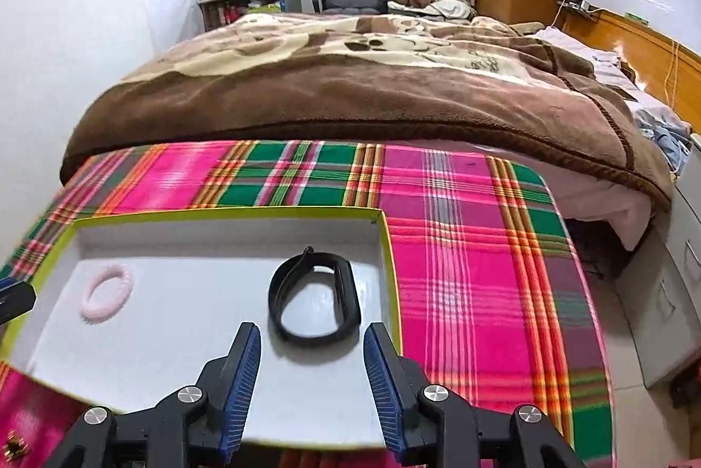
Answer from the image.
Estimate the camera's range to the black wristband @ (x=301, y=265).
Its depth is about 20.9 centimeters.
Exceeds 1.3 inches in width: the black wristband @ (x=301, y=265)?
yes
